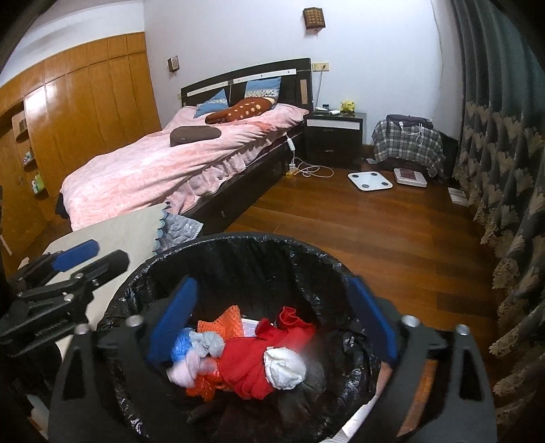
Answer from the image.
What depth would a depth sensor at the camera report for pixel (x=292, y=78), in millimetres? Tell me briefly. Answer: The depth is 1683 millimeters.
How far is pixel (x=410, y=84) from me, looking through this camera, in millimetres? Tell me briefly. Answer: The depth is 1221 millimeters.
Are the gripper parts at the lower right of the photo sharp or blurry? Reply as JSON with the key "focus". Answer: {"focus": "blurry"}
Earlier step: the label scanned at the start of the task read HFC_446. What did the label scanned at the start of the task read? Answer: HFC_446
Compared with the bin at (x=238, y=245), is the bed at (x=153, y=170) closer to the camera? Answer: no
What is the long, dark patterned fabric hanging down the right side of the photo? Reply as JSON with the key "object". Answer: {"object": "curtain"}
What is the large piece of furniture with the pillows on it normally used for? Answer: It is normally used for sleeping or resting on.
